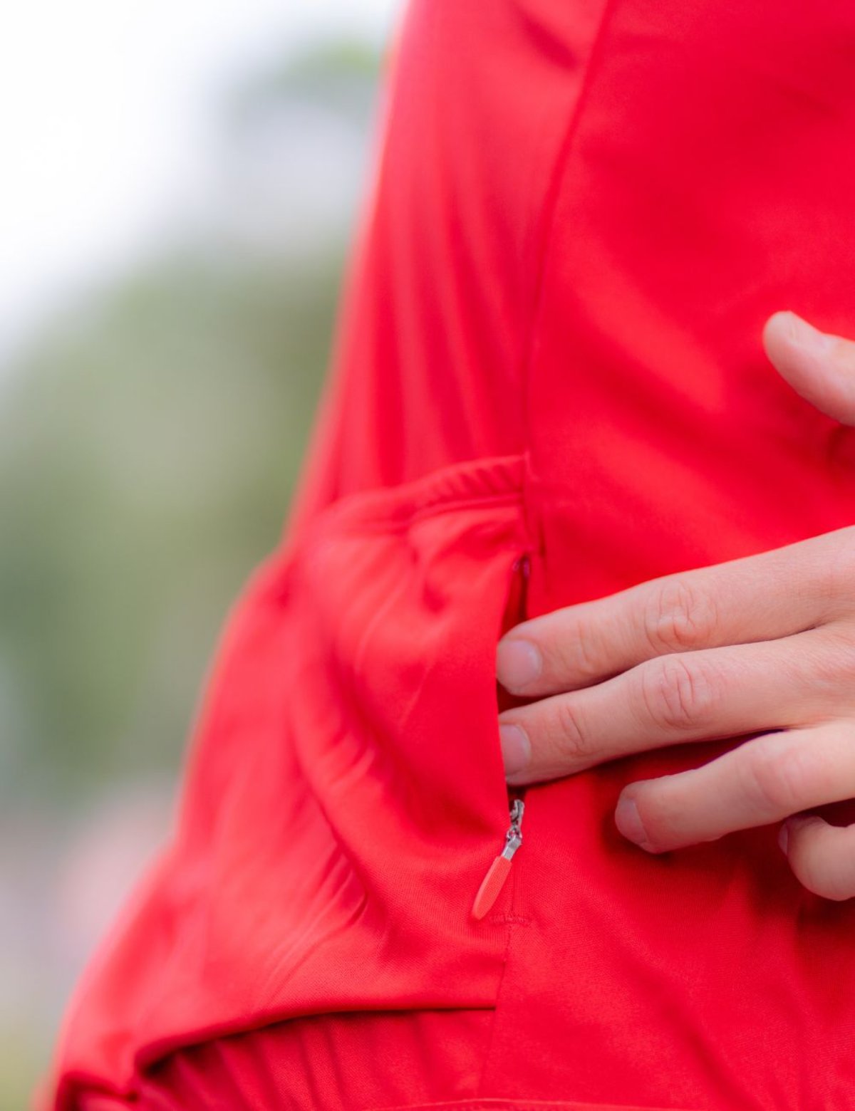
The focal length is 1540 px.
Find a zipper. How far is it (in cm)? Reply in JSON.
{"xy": [516, 795], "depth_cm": 33.9}
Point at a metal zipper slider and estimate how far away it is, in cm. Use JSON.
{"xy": [500, 864], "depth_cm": 32.1}
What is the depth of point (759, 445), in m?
0.330
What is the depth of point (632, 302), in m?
0.332
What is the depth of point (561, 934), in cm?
31.6
